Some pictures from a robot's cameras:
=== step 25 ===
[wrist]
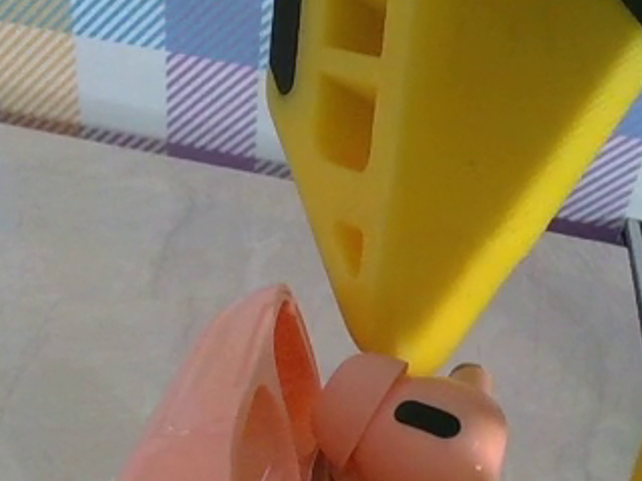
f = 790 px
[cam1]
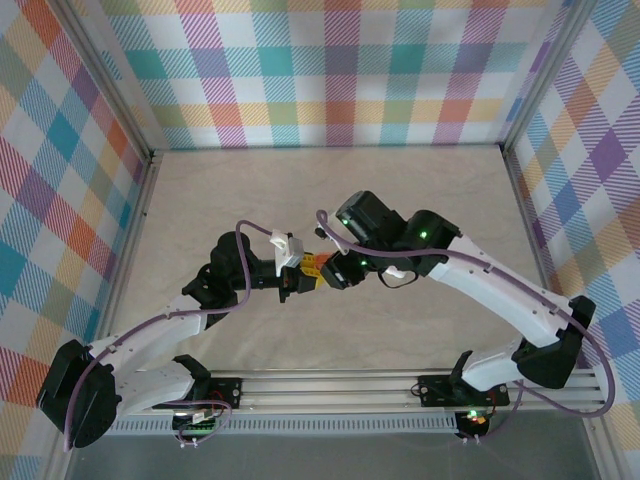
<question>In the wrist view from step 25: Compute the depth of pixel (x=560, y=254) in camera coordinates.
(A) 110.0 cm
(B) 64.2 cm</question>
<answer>(B)</answer>
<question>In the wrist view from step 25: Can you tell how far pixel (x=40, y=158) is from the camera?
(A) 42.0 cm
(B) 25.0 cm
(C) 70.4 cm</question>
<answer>(C)</answer>
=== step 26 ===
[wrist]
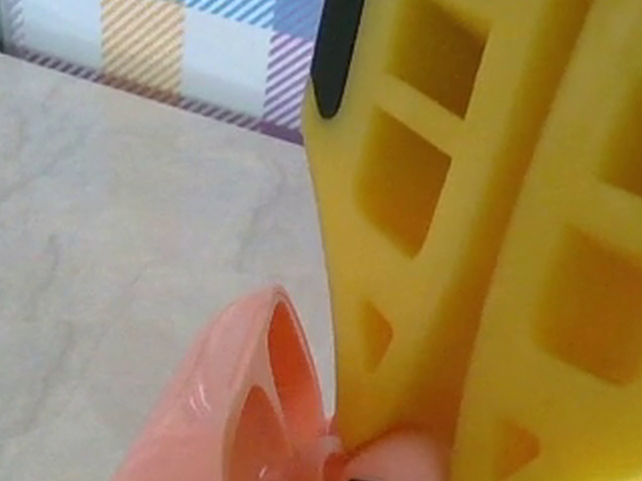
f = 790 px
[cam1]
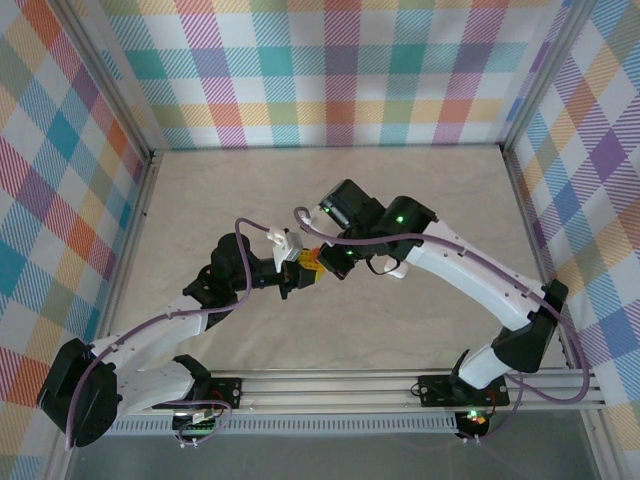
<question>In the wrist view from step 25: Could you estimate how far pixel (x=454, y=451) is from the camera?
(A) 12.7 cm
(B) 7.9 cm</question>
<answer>(B)</answer>
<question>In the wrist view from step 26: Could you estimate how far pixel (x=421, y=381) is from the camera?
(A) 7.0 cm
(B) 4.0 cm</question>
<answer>(A)</answer>
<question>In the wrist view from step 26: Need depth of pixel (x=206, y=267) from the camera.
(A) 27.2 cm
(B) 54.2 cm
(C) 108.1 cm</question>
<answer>(B)</answer>
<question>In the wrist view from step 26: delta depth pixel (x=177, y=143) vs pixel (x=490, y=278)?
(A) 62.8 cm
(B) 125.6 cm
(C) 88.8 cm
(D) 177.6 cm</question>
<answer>(A)</answer>
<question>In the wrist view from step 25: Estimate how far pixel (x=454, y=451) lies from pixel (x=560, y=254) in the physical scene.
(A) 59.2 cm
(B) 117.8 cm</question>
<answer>(A)</answer>
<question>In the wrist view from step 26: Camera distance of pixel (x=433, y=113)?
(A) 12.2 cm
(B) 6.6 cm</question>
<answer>(B)</answer>
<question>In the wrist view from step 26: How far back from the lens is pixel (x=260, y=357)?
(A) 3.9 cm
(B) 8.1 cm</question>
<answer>(B)</answer>
